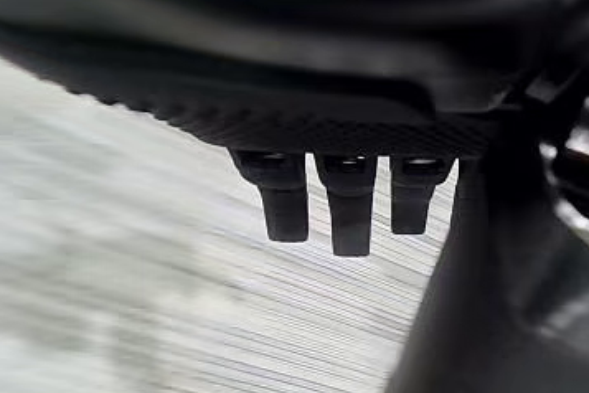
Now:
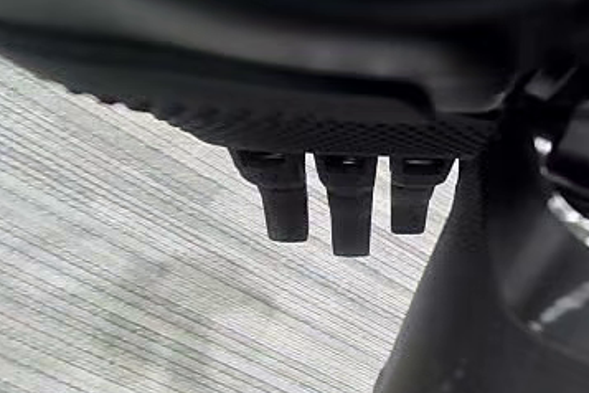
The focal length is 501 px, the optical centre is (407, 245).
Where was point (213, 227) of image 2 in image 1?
[126, 202]
